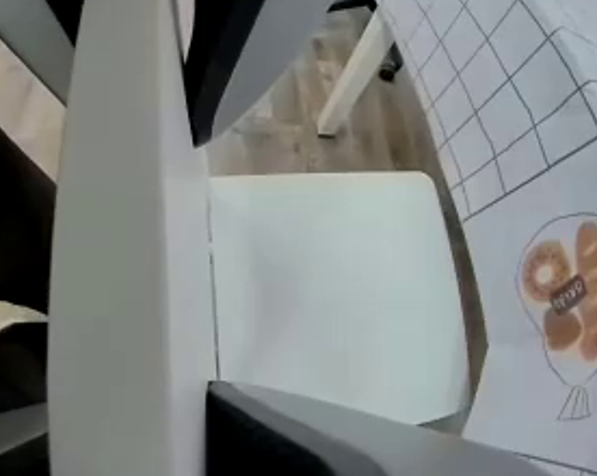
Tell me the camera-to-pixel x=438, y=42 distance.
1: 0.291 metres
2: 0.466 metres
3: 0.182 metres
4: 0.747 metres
2
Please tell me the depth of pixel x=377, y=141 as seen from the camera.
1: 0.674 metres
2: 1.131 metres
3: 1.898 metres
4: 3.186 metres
2
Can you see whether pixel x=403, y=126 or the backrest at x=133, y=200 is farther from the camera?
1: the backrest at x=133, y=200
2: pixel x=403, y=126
2
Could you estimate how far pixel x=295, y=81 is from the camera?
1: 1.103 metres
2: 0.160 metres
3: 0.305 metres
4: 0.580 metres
1
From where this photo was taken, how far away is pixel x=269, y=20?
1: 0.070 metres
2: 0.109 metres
1
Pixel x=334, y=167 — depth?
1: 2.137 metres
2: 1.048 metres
2
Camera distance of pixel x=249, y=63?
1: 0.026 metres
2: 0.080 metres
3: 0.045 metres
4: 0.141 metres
2
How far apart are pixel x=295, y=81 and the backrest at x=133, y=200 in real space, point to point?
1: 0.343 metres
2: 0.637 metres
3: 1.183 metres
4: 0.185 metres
3
